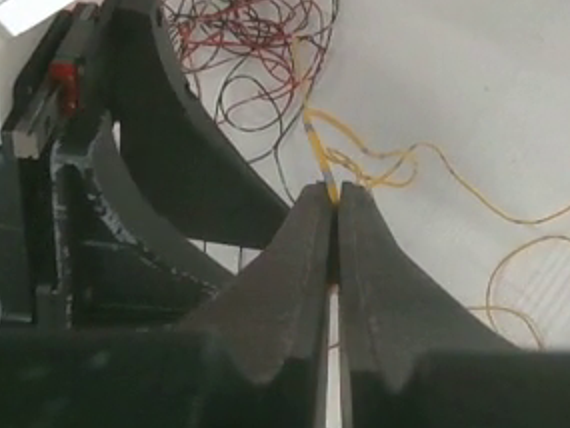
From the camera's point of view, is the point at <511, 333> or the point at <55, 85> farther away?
point at <511, 333>

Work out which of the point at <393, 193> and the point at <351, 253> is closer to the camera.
point at <351, 253>

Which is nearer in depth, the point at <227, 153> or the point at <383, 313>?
point at <383, 313>

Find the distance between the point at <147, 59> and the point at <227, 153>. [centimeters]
5.0

